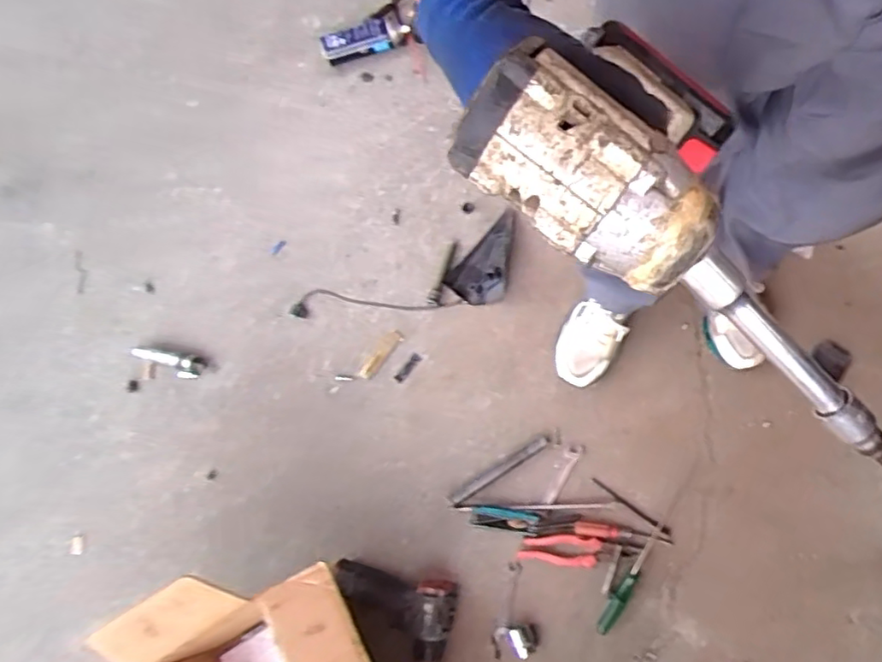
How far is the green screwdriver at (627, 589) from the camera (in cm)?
92.5
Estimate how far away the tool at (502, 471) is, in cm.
99.8
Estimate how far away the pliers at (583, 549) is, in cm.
91.7
